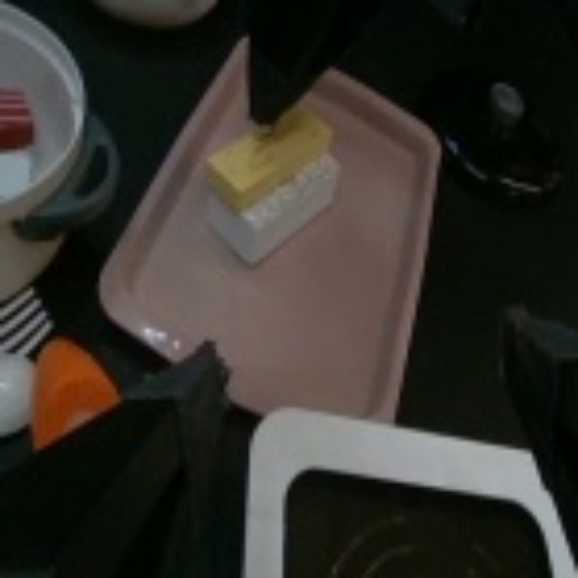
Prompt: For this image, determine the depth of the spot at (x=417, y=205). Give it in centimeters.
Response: The depth is 40.1 centimeters.

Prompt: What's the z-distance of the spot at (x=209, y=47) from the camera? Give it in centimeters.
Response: It's about 43.5 centimeters away.

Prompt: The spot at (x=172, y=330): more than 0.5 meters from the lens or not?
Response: No.

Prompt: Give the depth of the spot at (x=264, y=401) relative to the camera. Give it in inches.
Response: Approximately 11.8 inches.

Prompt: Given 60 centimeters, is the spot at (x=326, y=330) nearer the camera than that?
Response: Yes.

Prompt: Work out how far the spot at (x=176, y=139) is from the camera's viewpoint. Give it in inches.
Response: The depth is 15.1 inches.

